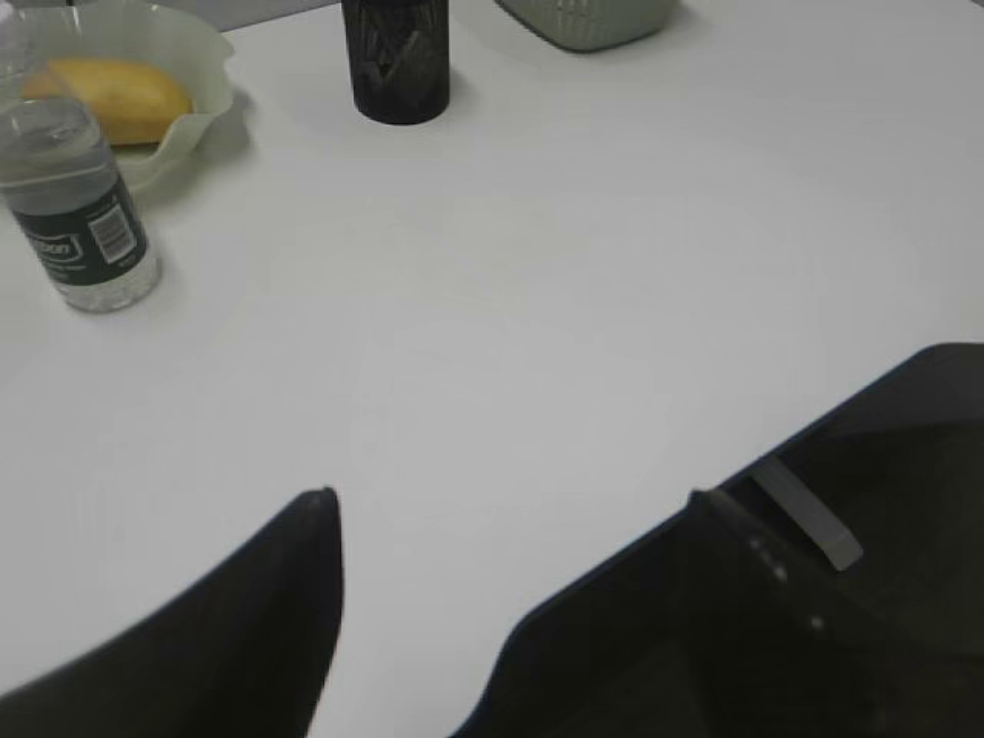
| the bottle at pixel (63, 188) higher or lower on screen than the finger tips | higher |
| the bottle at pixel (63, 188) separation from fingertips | 0.370 metres |
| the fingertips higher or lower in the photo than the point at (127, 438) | lower |
